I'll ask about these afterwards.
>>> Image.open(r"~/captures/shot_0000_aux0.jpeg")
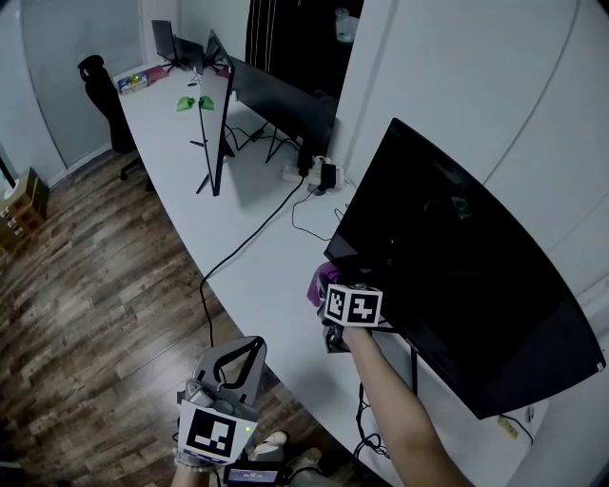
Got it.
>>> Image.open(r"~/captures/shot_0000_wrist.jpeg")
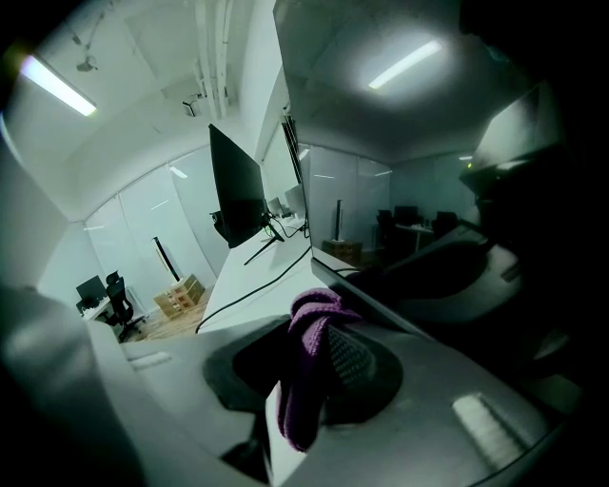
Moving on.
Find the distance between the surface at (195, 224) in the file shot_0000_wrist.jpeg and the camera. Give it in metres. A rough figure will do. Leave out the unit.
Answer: 2.3
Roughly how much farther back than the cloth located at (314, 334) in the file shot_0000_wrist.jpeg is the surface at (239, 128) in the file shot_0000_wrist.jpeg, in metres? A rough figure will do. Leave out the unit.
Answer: 2.1
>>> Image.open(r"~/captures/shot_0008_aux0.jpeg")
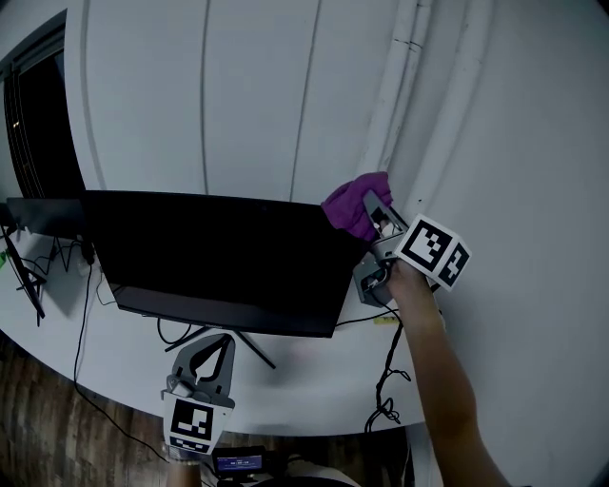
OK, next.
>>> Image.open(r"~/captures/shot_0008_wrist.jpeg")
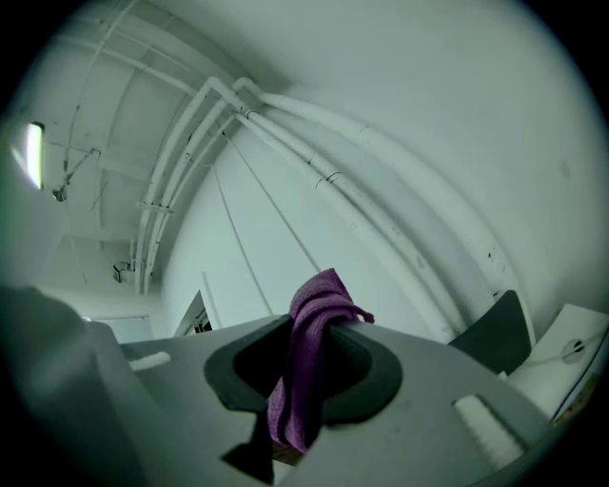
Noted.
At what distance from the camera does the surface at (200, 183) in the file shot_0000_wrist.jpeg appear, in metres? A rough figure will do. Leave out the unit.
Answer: 2.2
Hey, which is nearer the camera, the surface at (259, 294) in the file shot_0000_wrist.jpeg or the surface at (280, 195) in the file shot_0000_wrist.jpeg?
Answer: surface at (259, 294) in the file shot_0000_wrist.jpeg
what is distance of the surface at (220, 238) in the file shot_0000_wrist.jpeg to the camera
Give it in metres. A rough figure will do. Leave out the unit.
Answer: 2.5
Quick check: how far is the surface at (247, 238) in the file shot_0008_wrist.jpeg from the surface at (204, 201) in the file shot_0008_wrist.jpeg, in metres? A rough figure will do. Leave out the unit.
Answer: 0.8
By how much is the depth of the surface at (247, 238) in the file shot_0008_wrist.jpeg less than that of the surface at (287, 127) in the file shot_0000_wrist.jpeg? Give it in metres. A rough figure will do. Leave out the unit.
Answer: 0.5
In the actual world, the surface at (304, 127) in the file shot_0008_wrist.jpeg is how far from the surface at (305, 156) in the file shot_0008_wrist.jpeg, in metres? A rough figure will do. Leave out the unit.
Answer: 0.3
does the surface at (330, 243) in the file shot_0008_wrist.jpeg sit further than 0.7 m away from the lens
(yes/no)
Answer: no
